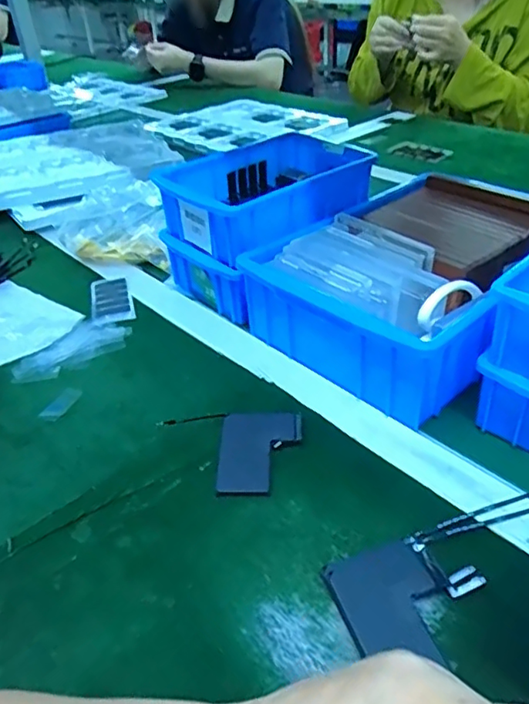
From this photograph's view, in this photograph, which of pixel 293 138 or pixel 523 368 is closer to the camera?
pixel 523 368

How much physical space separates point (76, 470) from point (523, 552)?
0.981 ft

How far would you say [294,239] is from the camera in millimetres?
515

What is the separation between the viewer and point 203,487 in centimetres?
38.8

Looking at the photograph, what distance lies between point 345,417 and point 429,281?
132mm

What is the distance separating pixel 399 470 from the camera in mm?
388

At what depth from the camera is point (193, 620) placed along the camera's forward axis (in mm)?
311

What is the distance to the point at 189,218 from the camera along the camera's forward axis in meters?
0.557

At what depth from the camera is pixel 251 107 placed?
1227 millimetres

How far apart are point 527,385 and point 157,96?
1.343 m

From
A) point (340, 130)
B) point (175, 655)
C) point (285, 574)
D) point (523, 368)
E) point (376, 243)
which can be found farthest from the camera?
point (340, 130)

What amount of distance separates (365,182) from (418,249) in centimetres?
13.2

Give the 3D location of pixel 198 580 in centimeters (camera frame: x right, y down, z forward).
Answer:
(-3.9, 13.4, 33.0)

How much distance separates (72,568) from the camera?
341 millimetres

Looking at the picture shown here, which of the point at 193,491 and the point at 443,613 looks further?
the point at 193,491

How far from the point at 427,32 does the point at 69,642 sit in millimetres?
1151

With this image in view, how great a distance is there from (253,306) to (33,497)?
0.802ft

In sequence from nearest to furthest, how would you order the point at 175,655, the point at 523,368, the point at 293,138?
the point at 175,655 < the point at 523,368 < the point at 293,138

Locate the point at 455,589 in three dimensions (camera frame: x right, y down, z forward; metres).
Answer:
(0.106, 0.132, 0.313)

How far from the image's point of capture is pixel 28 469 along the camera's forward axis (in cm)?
41.2

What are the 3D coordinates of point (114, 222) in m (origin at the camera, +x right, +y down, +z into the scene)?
(-0.179, -0.155, 0.672)

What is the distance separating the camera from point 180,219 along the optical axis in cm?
56.1

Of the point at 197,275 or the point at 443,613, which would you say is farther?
the point at 197,275
